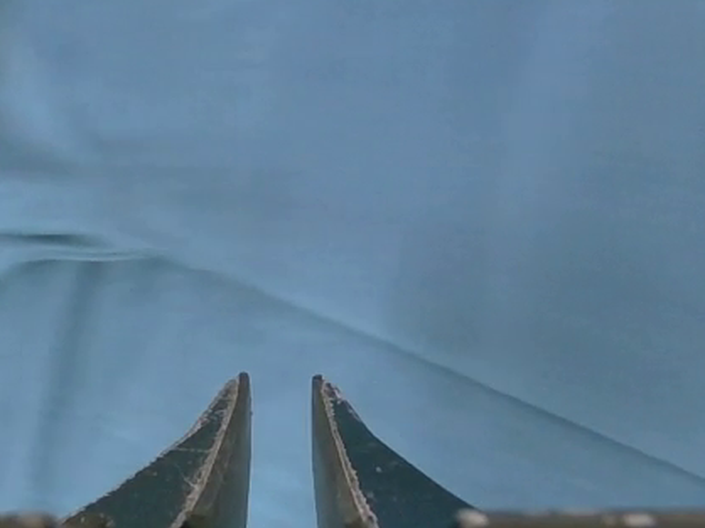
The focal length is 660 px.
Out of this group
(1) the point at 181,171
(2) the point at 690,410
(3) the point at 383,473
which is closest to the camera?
(3) the point at 383,473

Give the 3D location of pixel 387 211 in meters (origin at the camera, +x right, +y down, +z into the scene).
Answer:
(0.011, -0.017, 0.221)

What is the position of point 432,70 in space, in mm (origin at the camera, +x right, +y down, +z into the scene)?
(25, -62, 218)

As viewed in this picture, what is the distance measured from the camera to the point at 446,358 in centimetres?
21.7

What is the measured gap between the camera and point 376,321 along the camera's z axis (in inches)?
8.72

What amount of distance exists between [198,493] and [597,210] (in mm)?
164

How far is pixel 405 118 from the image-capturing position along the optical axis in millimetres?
220

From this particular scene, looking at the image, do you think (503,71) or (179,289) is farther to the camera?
(179,289)

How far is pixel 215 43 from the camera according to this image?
0.765 feet

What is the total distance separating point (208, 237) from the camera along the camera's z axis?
230mm

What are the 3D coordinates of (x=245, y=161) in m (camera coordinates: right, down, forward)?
(-0.038, -0.036, 0.231)

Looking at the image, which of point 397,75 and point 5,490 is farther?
point 5,490

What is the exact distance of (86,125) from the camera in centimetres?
24.4

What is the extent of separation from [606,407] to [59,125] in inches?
8.52

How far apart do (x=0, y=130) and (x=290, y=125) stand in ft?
0.39

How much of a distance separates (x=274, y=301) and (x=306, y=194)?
0.04 m

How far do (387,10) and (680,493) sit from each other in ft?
0.57

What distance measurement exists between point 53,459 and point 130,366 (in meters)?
0.05

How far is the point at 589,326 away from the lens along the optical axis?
20.8 cm

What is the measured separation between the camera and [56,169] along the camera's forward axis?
0.787 ft

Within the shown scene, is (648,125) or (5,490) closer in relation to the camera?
(648,125)

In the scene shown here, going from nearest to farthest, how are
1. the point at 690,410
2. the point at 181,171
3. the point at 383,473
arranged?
the point at 383,473
the point at 690,410
the point at 181,171

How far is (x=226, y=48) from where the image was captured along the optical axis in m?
0.23
